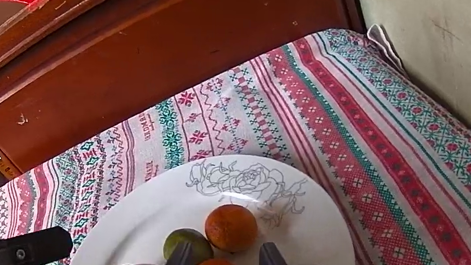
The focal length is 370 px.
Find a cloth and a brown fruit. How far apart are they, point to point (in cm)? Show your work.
Cloth: pixel (433, 209), depth ≈ 18.7 cm
Brown fruit: pixel (231, 227), depth ≈ 21.4 cm
Offset across the image ≈ 11.6 cm
Depth offset = 21.4 - 18.7 = 2.7 cm
Straight-line distance = √(offset across the image² + depth offset²) = √(11.6² + 2.7²) = 11.9 cm
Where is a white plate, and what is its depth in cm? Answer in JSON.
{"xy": [297, 216], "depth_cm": 22.4}
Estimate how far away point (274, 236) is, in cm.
22.7
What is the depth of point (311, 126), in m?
0.286
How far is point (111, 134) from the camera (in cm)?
38.1
